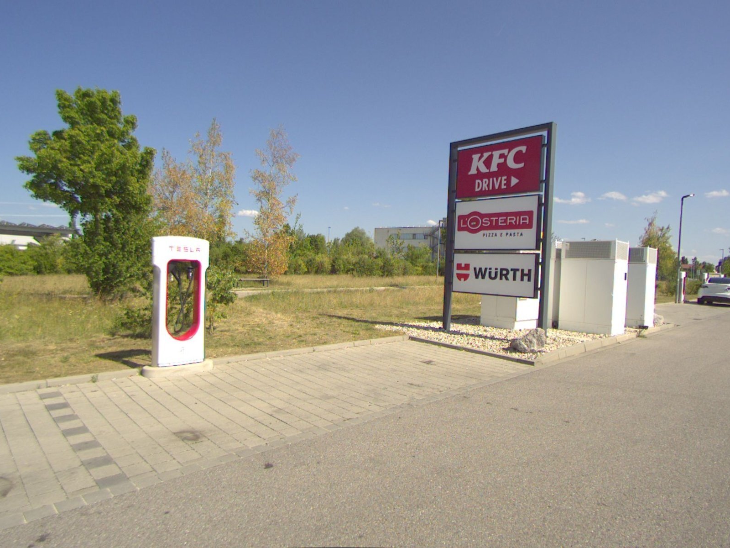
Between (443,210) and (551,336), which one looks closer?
(551,336)

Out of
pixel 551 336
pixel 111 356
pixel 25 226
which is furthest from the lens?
pixel 25 226

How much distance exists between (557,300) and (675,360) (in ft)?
12.0

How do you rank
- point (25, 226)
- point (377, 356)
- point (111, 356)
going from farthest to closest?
point (25, 226) → point (377, 356) → point (111, 356)

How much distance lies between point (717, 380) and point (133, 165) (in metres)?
13.4

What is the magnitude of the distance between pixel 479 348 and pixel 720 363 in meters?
4.04

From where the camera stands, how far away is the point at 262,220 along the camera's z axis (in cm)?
2626

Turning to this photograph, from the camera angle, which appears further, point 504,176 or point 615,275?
point 615,275

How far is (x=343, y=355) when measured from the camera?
7855 mm

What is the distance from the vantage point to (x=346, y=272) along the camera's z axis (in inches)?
1537

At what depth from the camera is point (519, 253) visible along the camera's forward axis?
31.3 ft

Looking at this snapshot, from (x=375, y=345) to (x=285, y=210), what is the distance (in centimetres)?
1992

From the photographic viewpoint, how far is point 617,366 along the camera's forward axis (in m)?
7.75

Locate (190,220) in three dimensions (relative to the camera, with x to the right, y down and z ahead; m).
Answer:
(-10.08, -2.96, 25.51)

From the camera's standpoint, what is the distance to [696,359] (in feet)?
28.3

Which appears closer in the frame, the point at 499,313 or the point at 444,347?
the point at 444,347

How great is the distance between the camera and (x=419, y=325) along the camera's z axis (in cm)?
1121

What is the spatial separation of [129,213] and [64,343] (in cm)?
463

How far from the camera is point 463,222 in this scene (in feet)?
34.3

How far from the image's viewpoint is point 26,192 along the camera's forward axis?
10.4m

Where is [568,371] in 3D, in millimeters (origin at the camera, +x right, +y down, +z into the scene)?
(3238, 1495, 7319)

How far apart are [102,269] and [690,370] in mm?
12454

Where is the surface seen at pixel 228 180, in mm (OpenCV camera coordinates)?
(-8283, -5449, 26932)
